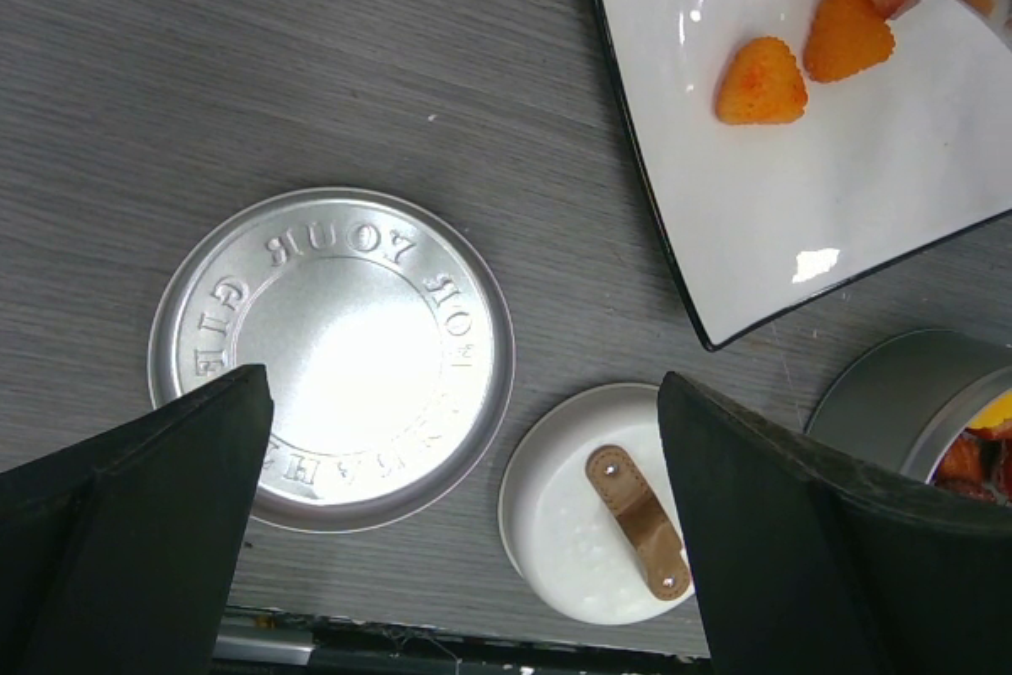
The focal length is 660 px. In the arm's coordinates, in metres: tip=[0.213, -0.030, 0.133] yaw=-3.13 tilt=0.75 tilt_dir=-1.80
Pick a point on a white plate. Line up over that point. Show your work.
White plate: pixel (773, 215)
Spot straight below the gripper: (399, 301)
Gap right in the picture ≈ 0.155 m
Gap up in the picture ≈ 0.036 m
Picture right, in the arm's axes = (cos(yaw), sin(yaw)) = (cos(-3.13), sin(-3.13)) = (-1.000, -0.012)
Picture up, in the arm's axes = (-sin(yaw), cos(yaw)) = (0.012, -1.000)
Move = gap right × picture right + gap up × picture up = 0.155 × (-1.000, -0.012) + 0.036 × (0.012, -1.000) = (-0.155, -0.038) m
New position = tip + move = (0.213, -0.030) + (-0.155, -0.038) = (0.058, -0.068) m
Distance to move = √((-0.155)² + (-0.038)²) = 0.160 m
Lined up before moving (within 0.02 m)? 0.160 ≥ 0.02, so no
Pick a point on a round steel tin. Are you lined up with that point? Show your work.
Round steel tin: pixel (373, 313)
Spot straight below the gripper: (399, 301)
Gap right in the picture ≈ -0.010 m
Gap up in the picture ≈ -0.005 m
Picture right, in the arm's axes = (cos(yaw), sin(yaw)) = (cos(-3.13), sin(-3.13)) = (-1.000, -0.012)
Picture up, in the arm's axes = (-sin(yaw), cos(yaw)) = (0.012, -1.000)
Move = gap right × picture right + gap up × picture up = -0.010 × (-1.000, -0.012) + (-0.005) × (0.012, -1.000) = (0.010, 0.005) m
New position = tip + move = (0.213, -0.030) + (0.010, 0.005) = (0.223, -0.025) m
Distance to move = √(0.010² + 0.005²) = 0.011 m
Lined up (within 0.02 m)? 0.011 < 0.02, so yes
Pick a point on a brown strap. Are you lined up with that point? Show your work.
Brown strap: pixel (619, 485)
Spot straight below the gripper: (399, 301)
Gap right in the picture ≈ 0.087 m
Gap up in the picture ≈ -0.074 m
Picture right, in the arm's axes = (cos(yaw), sin(yaw)) = (cos(-3.13), sin(-3.13)) = (-1.000, -0.012)
Picture up, in the arm's axes = (-sin(yaw), cos(yaw)) = (0.012, -1.000)
Move = gap right × picture right + gap up × picture up = 0.087 × (-1.000, -0.012) + (-0.074) × (0.012, -1.000) = (-0.088, 0.073) m
New position = tip + move = (0.213, -0.030) + (-0.088, 0.073) = (0.125, 0.043) m
Distance to move = √((-0.088)² + 0.073²) = 0.114 m
Lined up (within 0.02 m)? 0.114 ≥ 0.02, so no
